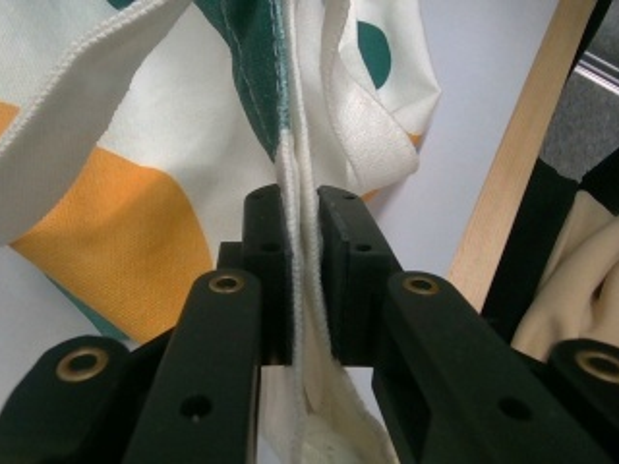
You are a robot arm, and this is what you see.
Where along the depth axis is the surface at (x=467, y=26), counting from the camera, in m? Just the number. 0.292
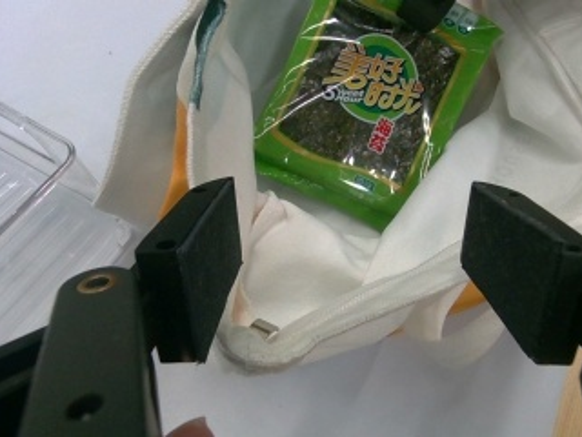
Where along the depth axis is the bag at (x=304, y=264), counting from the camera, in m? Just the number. 0.184
